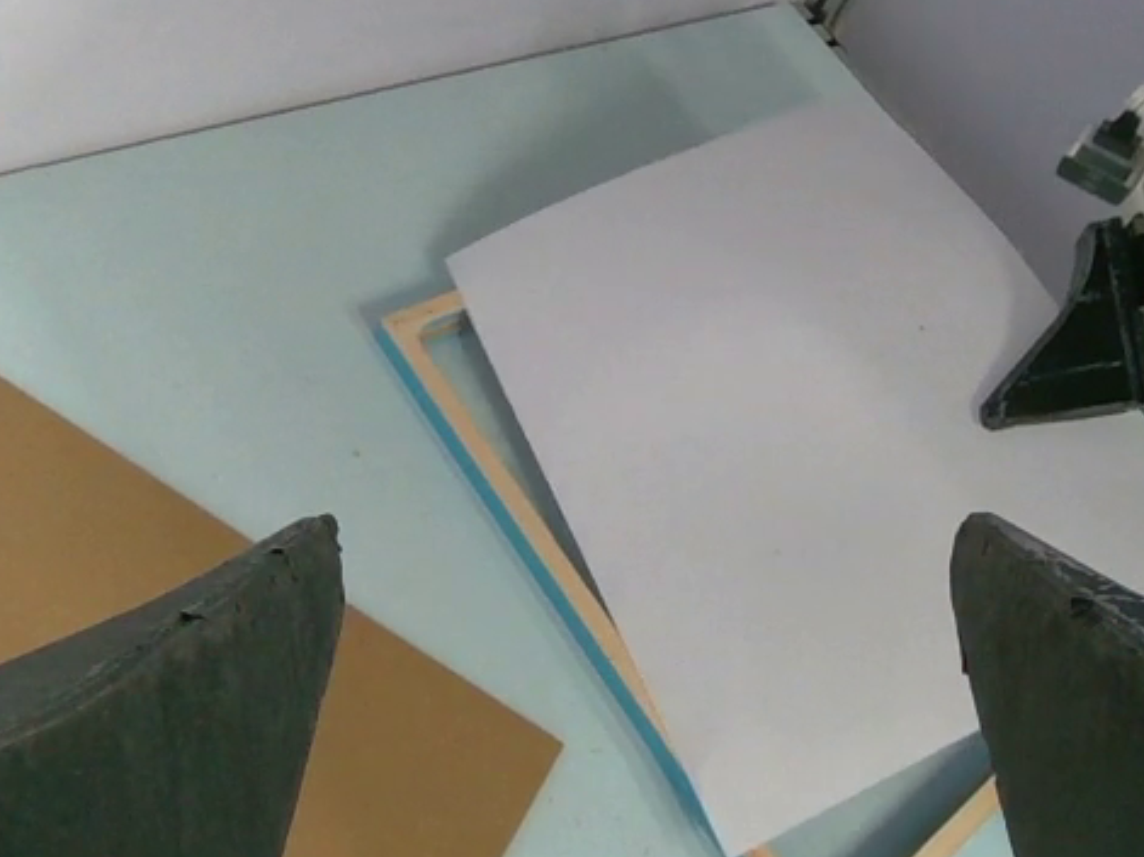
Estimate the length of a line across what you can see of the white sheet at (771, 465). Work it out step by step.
True size ~ 28.8 cm
Edges: (587, 558), (1041, 331)
Size in pixels = sqrt((1041 - 587)**2 + (558 - 331)**2) = 508 px
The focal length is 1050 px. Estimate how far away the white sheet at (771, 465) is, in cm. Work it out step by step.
Distance = focal length * true size / size in pixels = 1050 * 28.8 / 508 = 59.5 cm
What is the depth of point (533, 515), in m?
0.599
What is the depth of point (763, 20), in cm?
94.9
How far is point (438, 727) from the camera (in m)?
0.532
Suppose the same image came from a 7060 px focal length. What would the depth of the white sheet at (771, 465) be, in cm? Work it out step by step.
Distance = focal length * true size / size in pixels = 7060 * 28.8 / 508 = 400.3 cm
